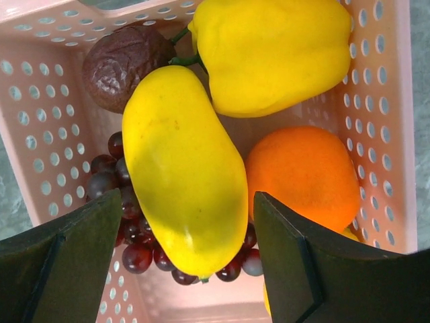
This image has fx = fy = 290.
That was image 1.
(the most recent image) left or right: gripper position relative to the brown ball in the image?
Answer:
right
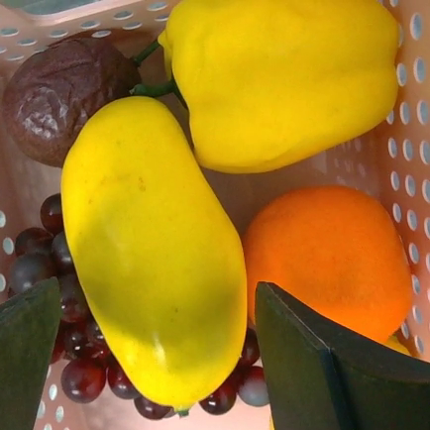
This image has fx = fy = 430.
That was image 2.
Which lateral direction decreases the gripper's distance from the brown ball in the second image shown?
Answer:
left
